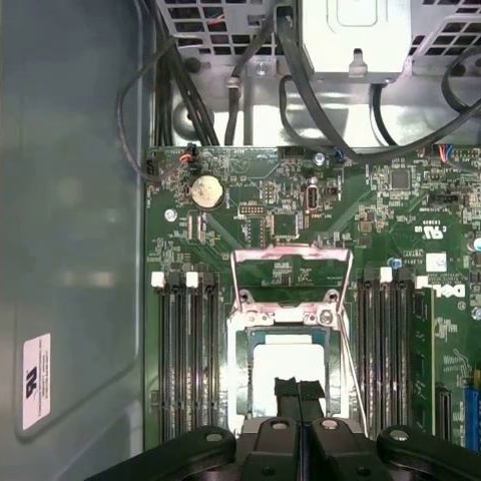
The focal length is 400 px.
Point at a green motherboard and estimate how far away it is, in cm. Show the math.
Location: (438, 243)
Endpoints: (367, 429), (375, 165)
Size in pixels = √((375 - 367)² + (429 - 165)²) = 264 px
Real size ≈ 16.9 cm
Depth = focal length · real size / size in pixels = 400 · 16.9 / 264 = 25.6 cm
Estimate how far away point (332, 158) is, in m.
0.256
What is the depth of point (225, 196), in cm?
25.5
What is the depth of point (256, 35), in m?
0.240
